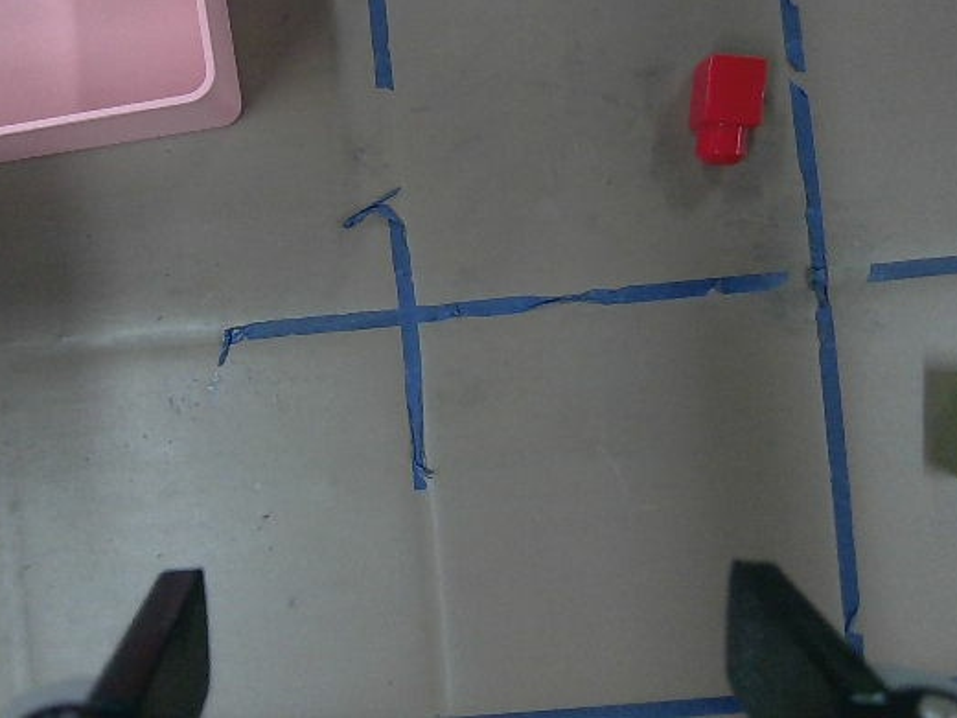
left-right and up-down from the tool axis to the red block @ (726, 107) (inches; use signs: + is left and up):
-6.5, 4.5
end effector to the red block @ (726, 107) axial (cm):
31.9
